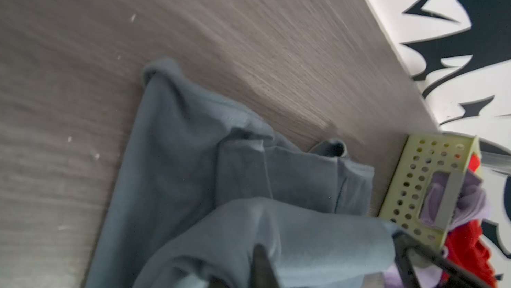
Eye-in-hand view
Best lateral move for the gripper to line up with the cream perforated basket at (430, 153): right.
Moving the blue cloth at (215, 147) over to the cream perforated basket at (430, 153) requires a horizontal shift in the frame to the right.
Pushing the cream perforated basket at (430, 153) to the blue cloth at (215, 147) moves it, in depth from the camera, closer
